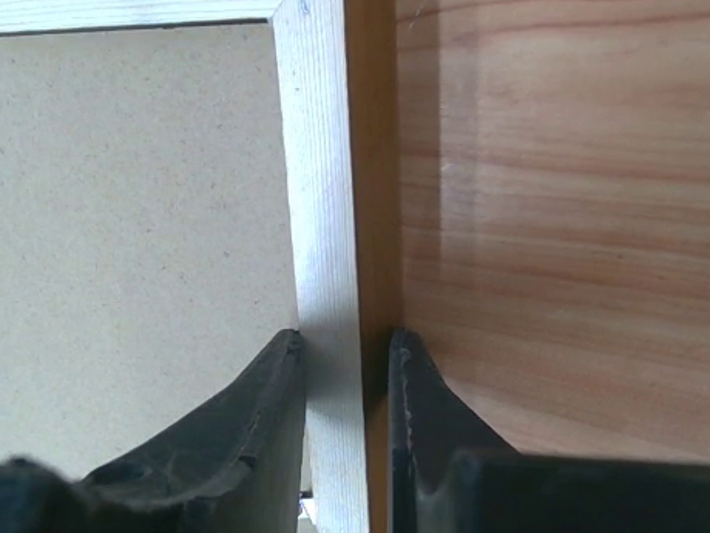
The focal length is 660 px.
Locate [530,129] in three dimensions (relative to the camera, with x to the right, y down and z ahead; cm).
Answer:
(3.3, -2.6, 12.3)

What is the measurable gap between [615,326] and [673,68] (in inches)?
1.89

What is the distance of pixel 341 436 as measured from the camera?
146mm

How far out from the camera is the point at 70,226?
0.185 meters

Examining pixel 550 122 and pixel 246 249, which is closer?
pixel 550 122

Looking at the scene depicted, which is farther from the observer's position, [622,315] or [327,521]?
[327,521]

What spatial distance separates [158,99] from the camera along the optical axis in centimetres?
15.5

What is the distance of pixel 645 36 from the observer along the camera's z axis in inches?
4.27

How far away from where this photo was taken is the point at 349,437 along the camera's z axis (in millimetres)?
145

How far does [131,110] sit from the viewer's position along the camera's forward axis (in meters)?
0.160

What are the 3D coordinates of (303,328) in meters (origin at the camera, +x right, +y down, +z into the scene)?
(-0.011, 0.013, 0.144)

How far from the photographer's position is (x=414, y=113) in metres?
0.133

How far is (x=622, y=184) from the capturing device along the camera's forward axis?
0.118 metres

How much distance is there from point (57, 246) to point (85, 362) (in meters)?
0.037

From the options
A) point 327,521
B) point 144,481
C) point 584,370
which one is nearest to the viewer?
point 144,481

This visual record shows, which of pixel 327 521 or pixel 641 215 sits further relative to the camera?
pixel 327 521

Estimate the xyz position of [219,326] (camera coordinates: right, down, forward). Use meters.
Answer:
(-0.034, 0.015, 0.170)

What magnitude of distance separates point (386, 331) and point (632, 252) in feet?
0.172

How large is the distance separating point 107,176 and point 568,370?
122 mm

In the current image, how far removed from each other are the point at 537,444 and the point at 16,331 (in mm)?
168

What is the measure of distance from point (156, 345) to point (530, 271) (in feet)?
0.350

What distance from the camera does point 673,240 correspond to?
0.382 feet

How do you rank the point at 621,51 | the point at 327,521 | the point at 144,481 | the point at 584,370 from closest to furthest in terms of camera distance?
the point at 144,481
the point at 621,51
the point at 584,370
the point at 327,521
